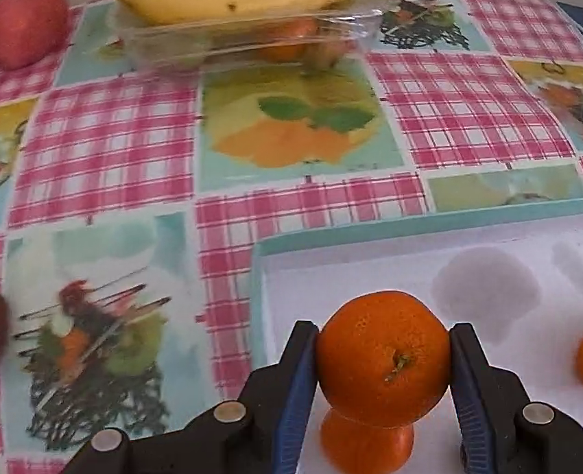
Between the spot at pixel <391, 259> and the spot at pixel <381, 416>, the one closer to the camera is the spot at pixel <381, 416>.
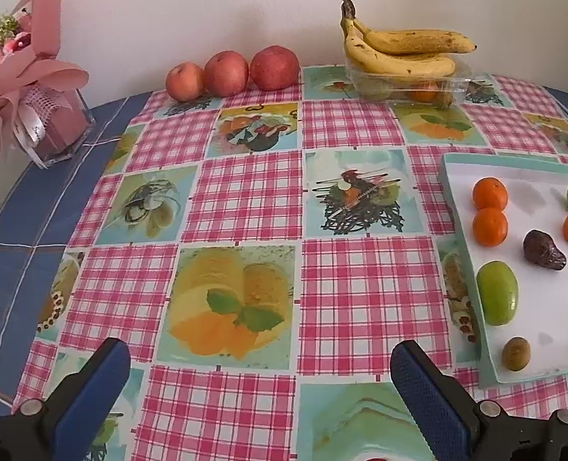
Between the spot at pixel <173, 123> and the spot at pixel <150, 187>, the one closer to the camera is the spot at pixel <150, 187>.
